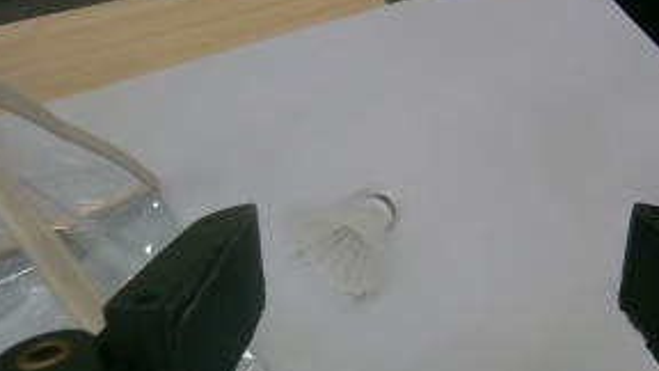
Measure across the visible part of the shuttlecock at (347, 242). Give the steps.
Physical span ≈ 7.1 cm
Edges: (334, 205), (367, 293)
Span in pixels = sqrt((367 - 334)^2 + (293 - 205)^2) = 94 px
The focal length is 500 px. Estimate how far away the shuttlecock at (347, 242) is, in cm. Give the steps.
Depth = focal length * physical span / span in pixels = 500 * 7.1 / 94 = 37.8 cm
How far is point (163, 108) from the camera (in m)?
0.373
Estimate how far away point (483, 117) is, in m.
0.461
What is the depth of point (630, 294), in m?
0.090
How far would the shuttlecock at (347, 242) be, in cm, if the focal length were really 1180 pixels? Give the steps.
Depth = focal length * physical span / span in pixels = 1180 * 7.1 / 94 = 89.1 cm
